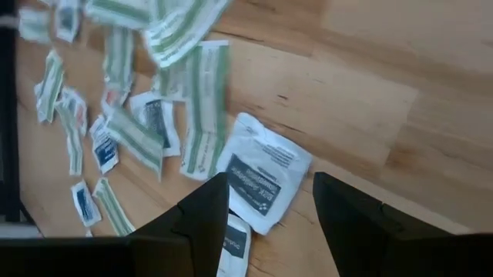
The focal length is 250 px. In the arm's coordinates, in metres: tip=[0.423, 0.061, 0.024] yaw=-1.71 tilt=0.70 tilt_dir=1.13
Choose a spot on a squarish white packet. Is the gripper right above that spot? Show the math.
Squarish white packet: pixel (262, 181)
Where the gripper would land: (300, 169)
Gap right in the image ≈ -0.023 m
Gap up in the image ≈ -0.010 m
Image right, in the arm's axes = (cos(yaw), sin(yaw)) = (cos(-1.71), sin(-1.71)) = (-0.139, -0.990)
Image up, in the arm's axes = (-sin(yaw), cos(yaw)) = (0.990, -0.139)
Move = gap right × image right + gap up × image up = -0.023 × (-0.139, -0.990) + (-0.010) × (0.990, -0.139) = (-0.007, 0.024) m
New position = tip + move = (0.423, 0.061) + (-0.007, 0.024) = (0.416, 0.085) m
Distance to move = √((-0.007)² + 0.024²) = 0.025 m
Lined up (within 0.02 m)? 0.025 ≥ 0.02, so no
